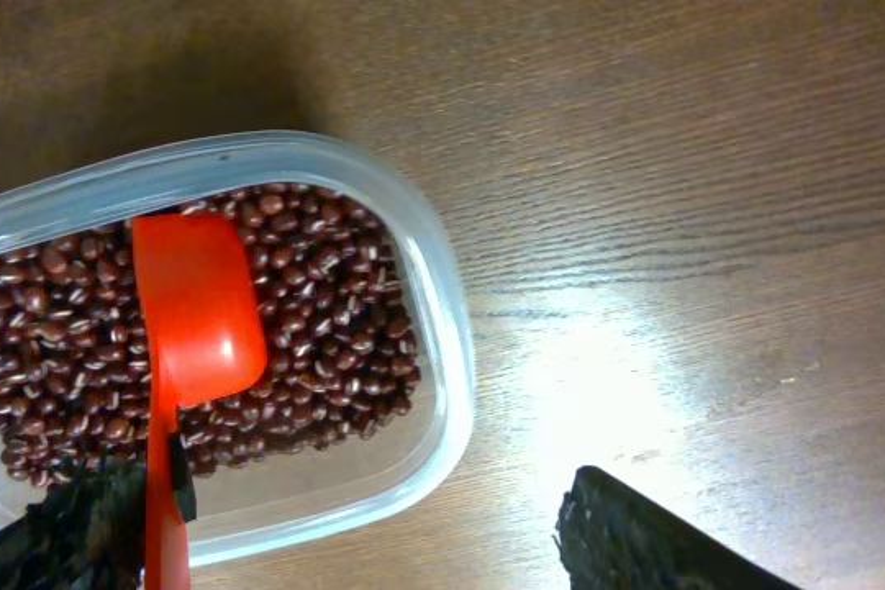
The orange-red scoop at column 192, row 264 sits 3.2 inches from the gripper's fingertips.
